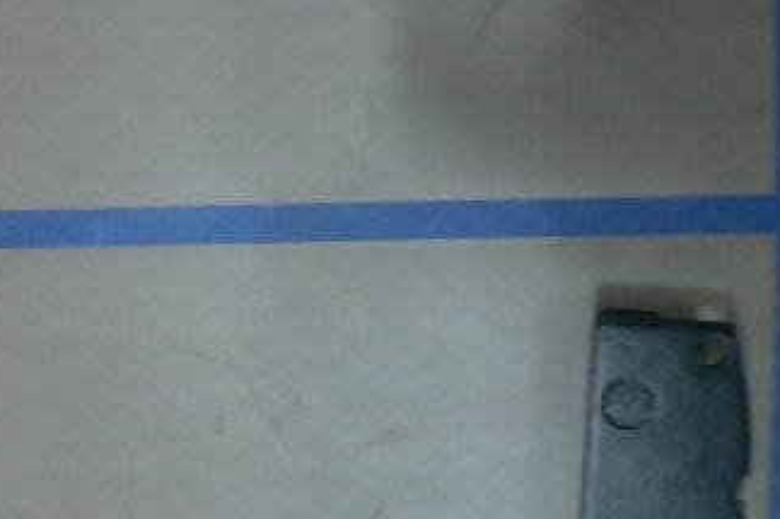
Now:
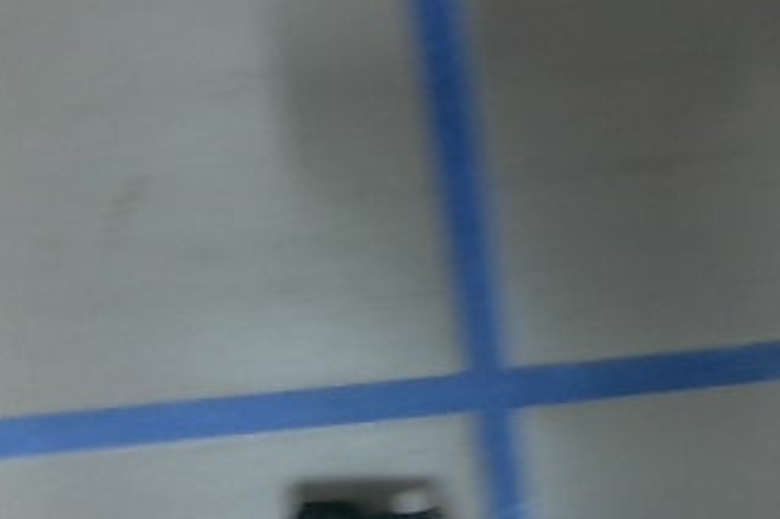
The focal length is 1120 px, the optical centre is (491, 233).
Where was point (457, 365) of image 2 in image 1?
[770, 186]
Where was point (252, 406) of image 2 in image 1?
[576, 210]
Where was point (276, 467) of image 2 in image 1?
[590, 271]
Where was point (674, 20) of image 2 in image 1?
out of view
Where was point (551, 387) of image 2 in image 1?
out of view
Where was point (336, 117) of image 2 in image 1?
out of view
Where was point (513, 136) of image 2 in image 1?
out of view
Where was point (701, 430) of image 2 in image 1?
out of view
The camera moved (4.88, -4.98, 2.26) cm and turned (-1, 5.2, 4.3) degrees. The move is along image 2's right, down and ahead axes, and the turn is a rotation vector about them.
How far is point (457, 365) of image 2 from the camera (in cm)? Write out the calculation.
In image 1: (770, 186)
Lens distortion: small
With the camera's turn undone = (770, 186) rotated by (1, -5.2, -4.3) degrees = (660, 151)
Parallax in y = 151 - 365 = -214 px
Pixels from centre = 151 - 233 = -82 px
Depth = (focal length * move down - pixels from centre * move ahead) / parallax = (1120 * (-4.98) - (-82) * 2.26) / (-214) = (-5577.6 - (-185.32)) / (-214) = -5392.28 / (-214) = 25.2 cm
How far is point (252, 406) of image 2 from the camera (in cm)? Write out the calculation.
In image 1: (576, 210)
Lens distortion: small
With the camera's turn undone = (576, 210) rotated by (1, -5.2, -4.3) degrees = (472, 188)
Parallax in x = 472 - 252 = 220 px
Pixels from centre = 472 - 491 = -19 px
Depth = (focal length * move right - pixels from centre * move ahead) / parallax = (1120 * 4.88 - (-19) * 2.26) / 220 = (5465.6 - (-42.94)) / 220 = 5508.54 / 220 = 25.0 cm
